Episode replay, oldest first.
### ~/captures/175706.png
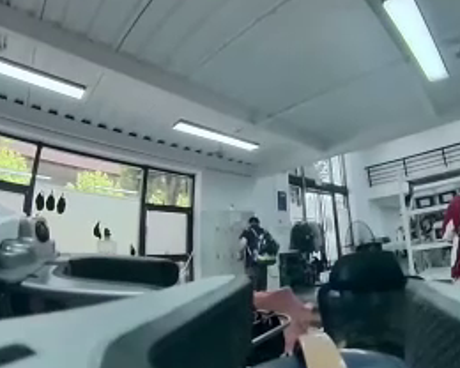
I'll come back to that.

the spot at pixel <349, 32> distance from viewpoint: 1.85 m
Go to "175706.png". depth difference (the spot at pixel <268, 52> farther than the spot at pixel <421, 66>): 0.63 m
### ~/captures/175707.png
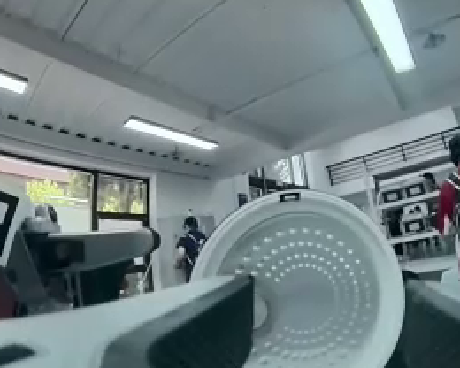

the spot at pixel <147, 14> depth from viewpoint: 1.85 m
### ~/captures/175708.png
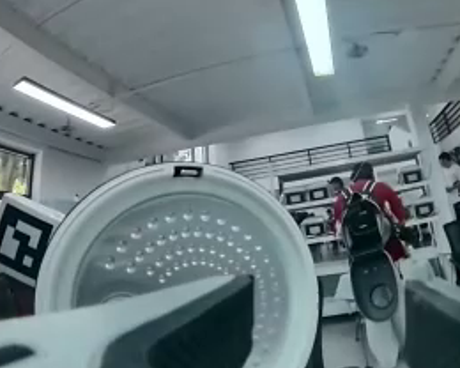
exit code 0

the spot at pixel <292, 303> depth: 0.30 m
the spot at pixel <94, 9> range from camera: 1.85 m
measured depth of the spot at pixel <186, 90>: 3.13 m
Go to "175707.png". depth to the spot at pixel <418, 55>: 2.09 m
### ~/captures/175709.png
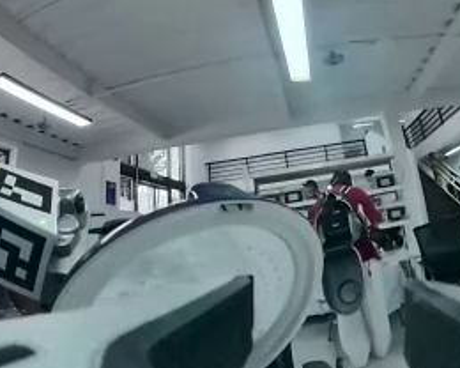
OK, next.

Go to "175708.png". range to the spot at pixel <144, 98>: 3.23 m
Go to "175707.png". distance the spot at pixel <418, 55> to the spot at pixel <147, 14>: 2.58 m
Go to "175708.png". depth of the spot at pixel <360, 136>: 4.15 m
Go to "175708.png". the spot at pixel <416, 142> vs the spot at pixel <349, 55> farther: the spot at pixel <416, 142>
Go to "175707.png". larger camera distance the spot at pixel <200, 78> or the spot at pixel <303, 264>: the spot at pixel <200, 78>
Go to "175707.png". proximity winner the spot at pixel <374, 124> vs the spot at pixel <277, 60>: the spot at pixel <277, 60>
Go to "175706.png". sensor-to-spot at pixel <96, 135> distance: 4.03 m
